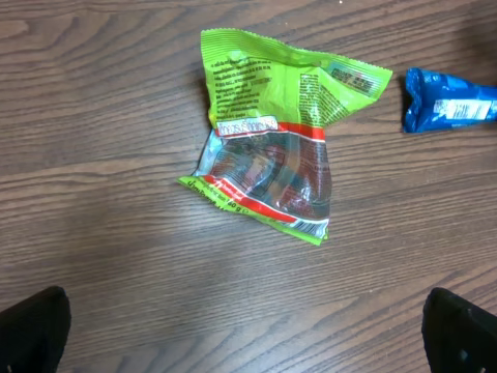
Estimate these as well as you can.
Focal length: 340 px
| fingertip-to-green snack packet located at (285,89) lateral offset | 32 mm right |
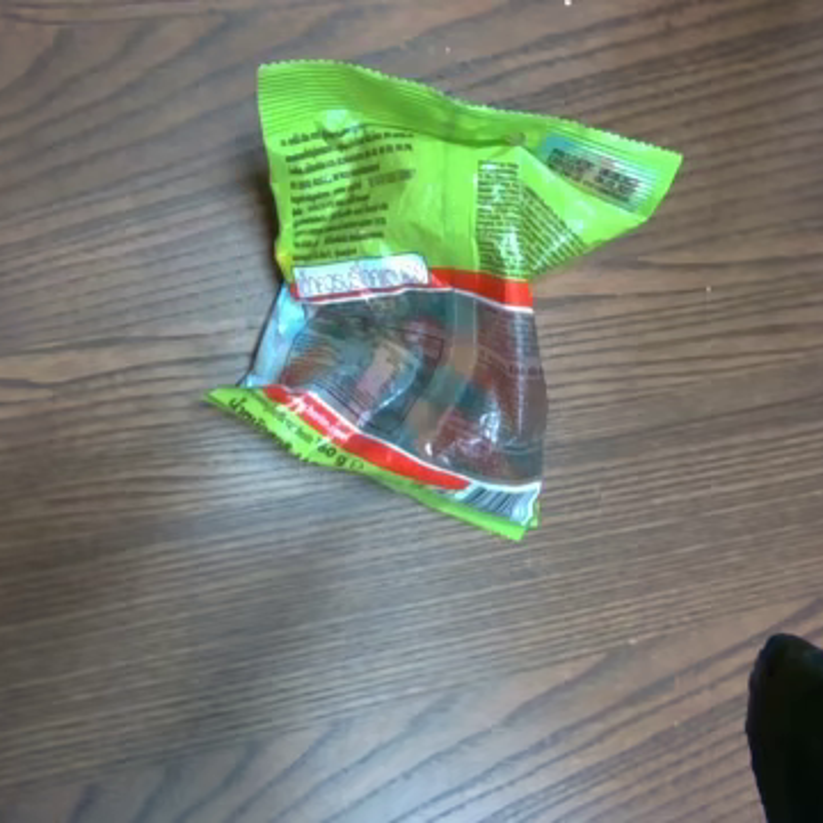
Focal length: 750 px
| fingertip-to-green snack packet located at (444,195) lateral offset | 32 mm right |
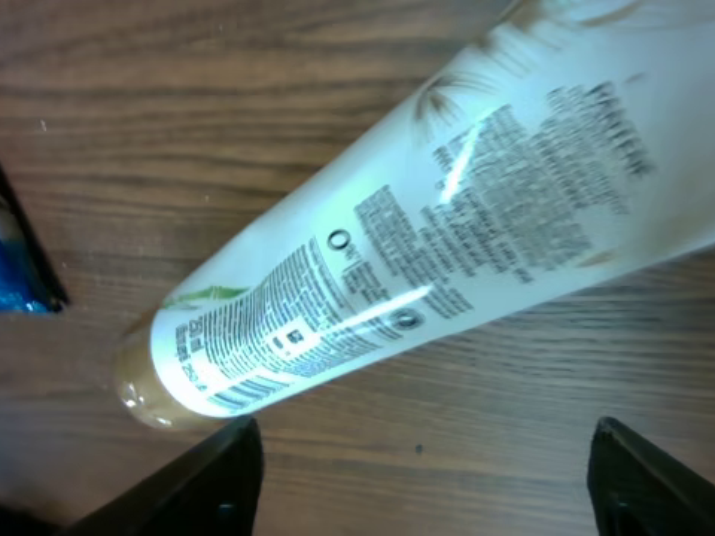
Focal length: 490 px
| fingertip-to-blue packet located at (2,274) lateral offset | 179 mm left |
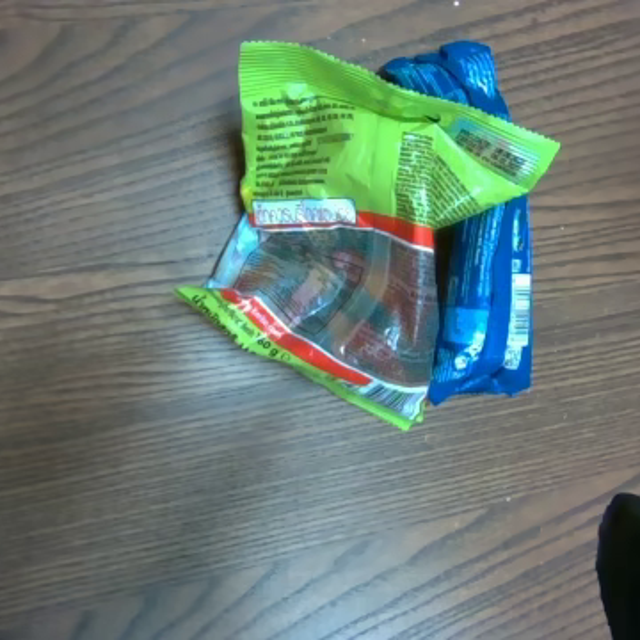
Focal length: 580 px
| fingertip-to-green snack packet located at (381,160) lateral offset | 40 mm right |
